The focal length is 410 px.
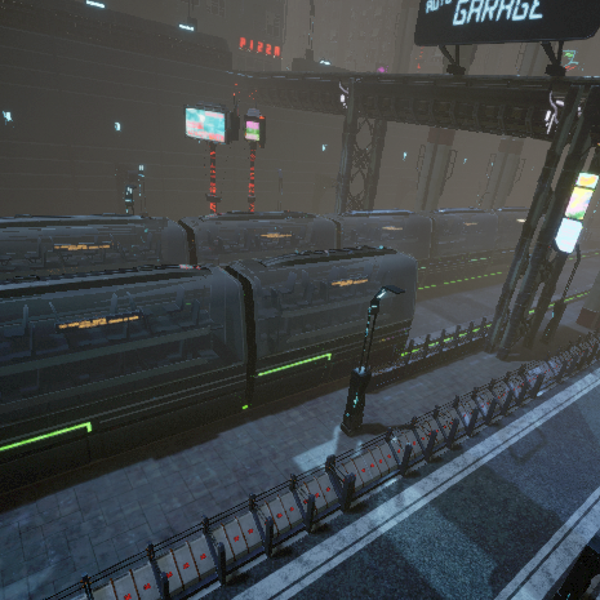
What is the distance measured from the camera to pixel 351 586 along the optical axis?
9031 millimetres

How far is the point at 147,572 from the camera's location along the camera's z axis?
858 centimetres

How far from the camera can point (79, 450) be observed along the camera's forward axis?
11.7 metres

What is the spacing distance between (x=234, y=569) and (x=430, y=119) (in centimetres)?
2162

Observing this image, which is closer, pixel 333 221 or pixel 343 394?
pixel 343 394

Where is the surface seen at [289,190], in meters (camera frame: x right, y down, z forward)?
(-0.77, -10.26, 41.09)

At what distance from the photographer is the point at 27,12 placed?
90.6 feet

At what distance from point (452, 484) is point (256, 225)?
16.0 m

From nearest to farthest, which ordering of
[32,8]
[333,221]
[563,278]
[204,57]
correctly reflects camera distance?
[333,221], [32,8], [204,57], [563,278]

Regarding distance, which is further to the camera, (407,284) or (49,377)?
(407,284)

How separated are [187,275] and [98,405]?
432 centimetres

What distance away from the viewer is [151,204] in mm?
34859

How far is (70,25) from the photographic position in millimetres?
29045

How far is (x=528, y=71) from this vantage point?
36.2 metres

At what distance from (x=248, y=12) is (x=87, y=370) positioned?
41882 mm

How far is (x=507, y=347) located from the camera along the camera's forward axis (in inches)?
770

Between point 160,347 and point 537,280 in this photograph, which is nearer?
point 160,347

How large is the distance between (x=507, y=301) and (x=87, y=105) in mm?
29311

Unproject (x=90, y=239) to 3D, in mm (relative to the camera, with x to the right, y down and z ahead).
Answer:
(-14676, -4080, 31586)

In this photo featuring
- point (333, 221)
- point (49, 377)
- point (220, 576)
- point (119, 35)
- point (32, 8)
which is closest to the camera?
point (220, 576)

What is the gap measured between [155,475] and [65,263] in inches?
360

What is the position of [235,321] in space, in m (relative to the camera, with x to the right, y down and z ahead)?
(-2.04, 0.79, 13.69)

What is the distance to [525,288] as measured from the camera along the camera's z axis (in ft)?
60.6
